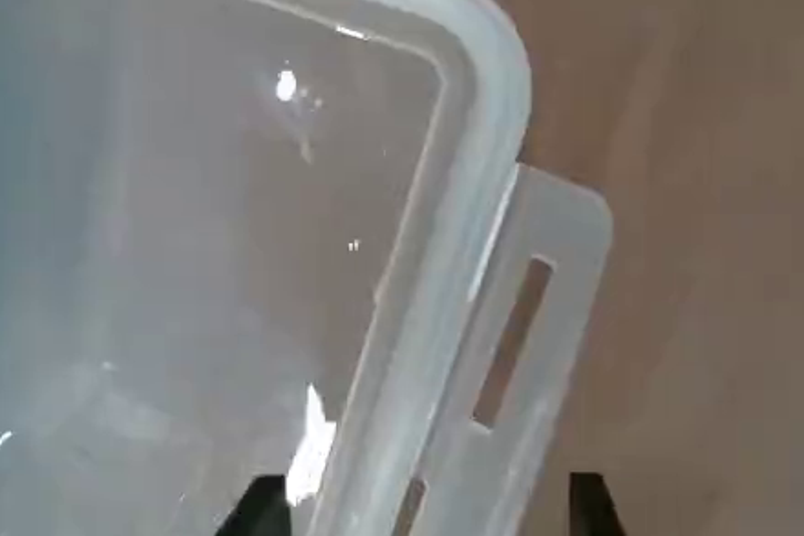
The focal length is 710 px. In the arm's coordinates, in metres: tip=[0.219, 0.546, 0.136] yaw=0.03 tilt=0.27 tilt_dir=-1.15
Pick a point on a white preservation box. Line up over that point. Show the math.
White preservation box: at (218, 214)
Going straight down, the gripper lands at: (429, 422)
Error right in the image ≈ -0.071 m
Error up in the image ≈ 0.025 m
Image right, in the arm's axes = (cos(yaw), sin(yaw)) = (cos(0.03), sin(0.03)) = (1.000, 0.030)
Image up, in the arm's axes = (-sin(yaw), cos(yaw)) = (-0.030, 1.000)
Move = error right × image right + error up × image up = -0.071 × (1.000, 0.030) + 0.025 × (-0.030, 1.000) = (-0.072, 0.023) m
New position = tip + move = (0.219, 0.546) + (-0.072, 0.023) = (0.147, 0.569) m
Distance to move = √((-0.072)² + 0.023²) = 0.076 m
Lined up to begin with (within 0.02 m)? 0.076 ≥ 0.02, so no
